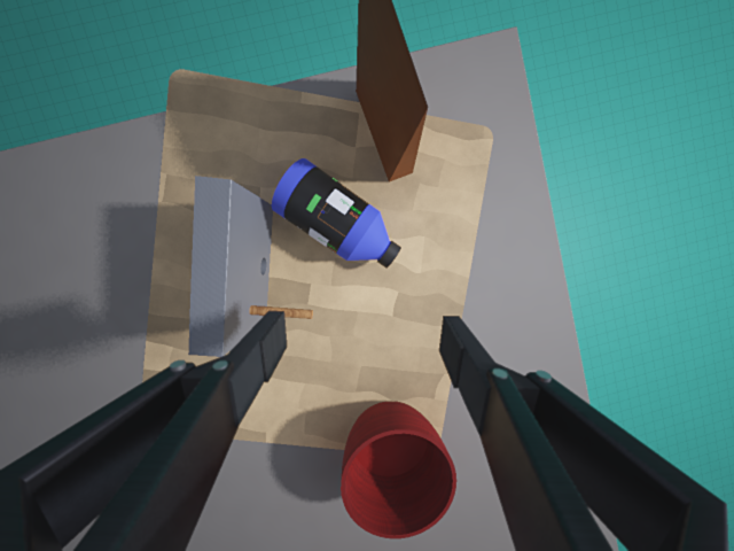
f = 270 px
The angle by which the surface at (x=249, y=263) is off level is 90 deg.
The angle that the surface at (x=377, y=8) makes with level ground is 90 deg.
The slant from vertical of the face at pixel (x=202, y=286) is 90 deg.
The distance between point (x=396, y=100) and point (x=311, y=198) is 11.2 cm.
